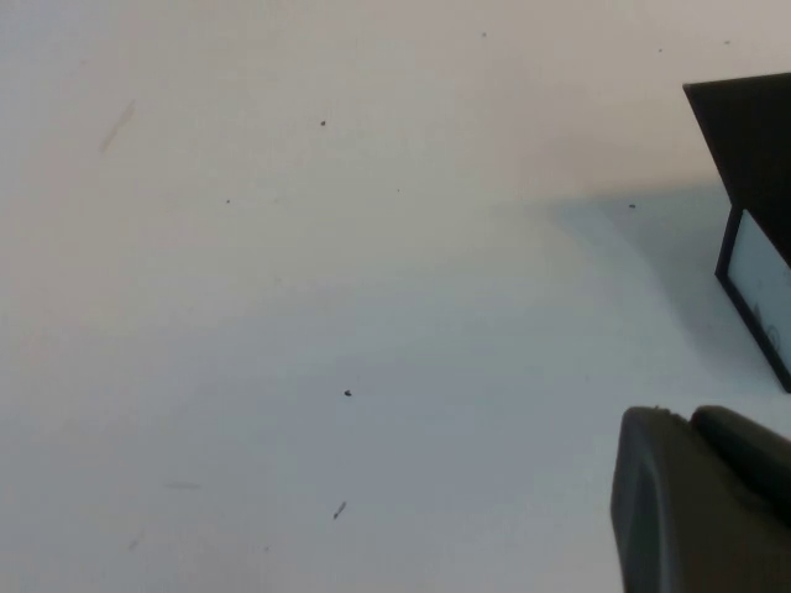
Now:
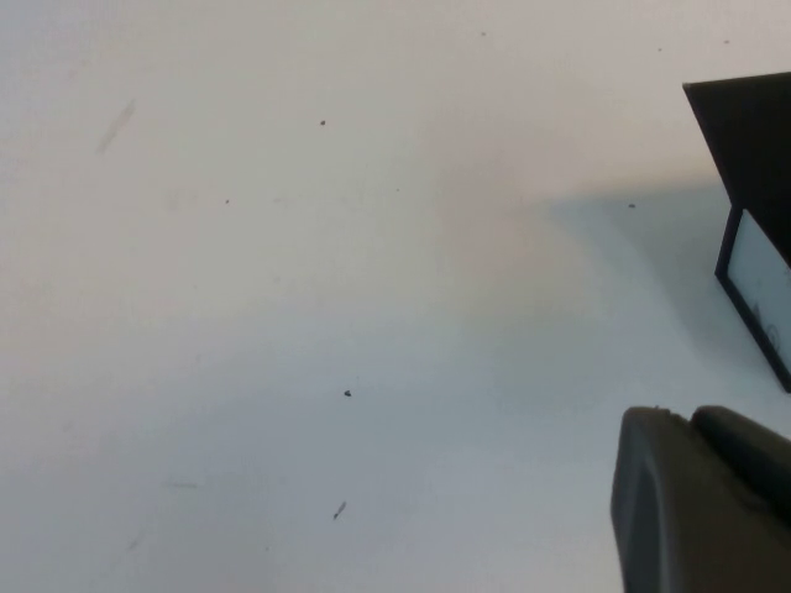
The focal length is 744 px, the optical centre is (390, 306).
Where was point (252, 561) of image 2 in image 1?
[251, 561]
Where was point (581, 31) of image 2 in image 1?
[582, 32]
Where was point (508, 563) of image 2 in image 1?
[507, 564]
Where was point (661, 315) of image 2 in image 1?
[661, 316]
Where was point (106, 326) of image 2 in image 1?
[107, 327]
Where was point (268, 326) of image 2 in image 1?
[268, 327]
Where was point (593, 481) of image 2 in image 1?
[593, 481]
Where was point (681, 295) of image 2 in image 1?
[681, 296]
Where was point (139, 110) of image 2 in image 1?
[140, 111]
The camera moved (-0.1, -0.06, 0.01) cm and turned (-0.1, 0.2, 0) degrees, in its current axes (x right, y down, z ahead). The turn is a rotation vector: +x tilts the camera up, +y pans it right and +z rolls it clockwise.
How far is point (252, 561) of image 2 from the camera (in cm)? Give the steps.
Match in image 1: (251, 561)
Lens distortion: small
Corrected for the turn = (251, 561) rotated by (0.1, -0.2, 0) degrees = (248, 560)
Shift in x = 248 - 252 = -4 px, too small to triangulate
Depth by eye ≈ 26.7 cm
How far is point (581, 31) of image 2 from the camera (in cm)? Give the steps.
Match in image 1: (582, 32)
Lens distortion: small
Corrected for the turn = (582, 32) rotated by (0.1, -0.2, 0) degrees = (579, 31)
Shift in x = 579 - 581 = -2 px, too small to triangulate
Depth by eye ≈ 51.0 cm
